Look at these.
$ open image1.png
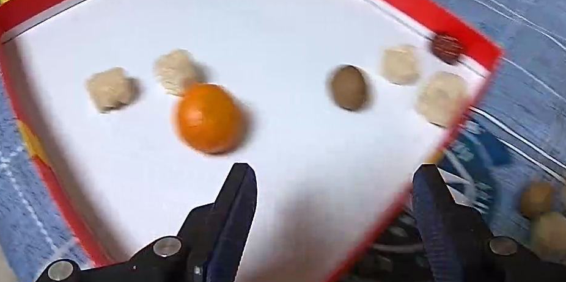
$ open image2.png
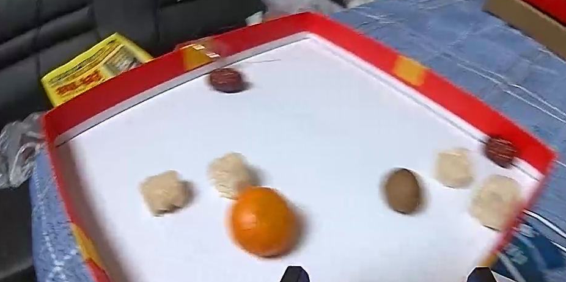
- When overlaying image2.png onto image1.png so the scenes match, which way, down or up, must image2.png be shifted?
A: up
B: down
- A: up
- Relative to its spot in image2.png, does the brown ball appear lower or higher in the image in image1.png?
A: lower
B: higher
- B: higher
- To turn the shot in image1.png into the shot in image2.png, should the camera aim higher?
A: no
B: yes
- B: yes
